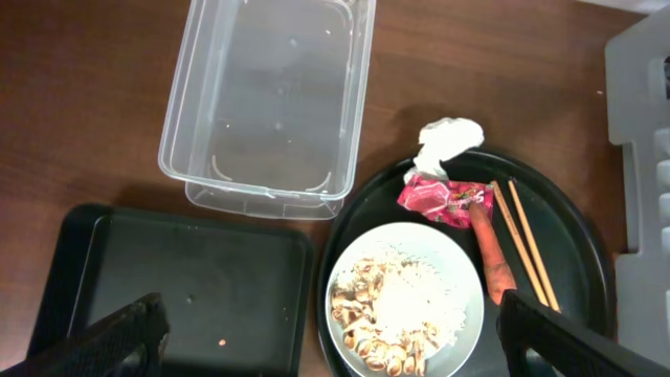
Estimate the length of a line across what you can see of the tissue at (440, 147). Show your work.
True size ≈ 10.8 cm
Edge pixels: (407, 182), (468, 119)
Size in the image = √((468 − 407)² + (182 − 119)²) = 88 px
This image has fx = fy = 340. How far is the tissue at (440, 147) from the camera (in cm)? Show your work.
Distance from the camera = focal length × true size / size in the image = 340 × 10.8 / 88 = 41.7 cm
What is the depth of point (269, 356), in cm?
38.6
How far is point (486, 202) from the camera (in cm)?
43.4
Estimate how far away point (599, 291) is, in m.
0.425
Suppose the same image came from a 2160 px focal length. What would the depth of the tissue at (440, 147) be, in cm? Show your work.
Distance from the camera = focal length × true size / size in the image = 2160 × 10.8 / 88 = 265.1 cm
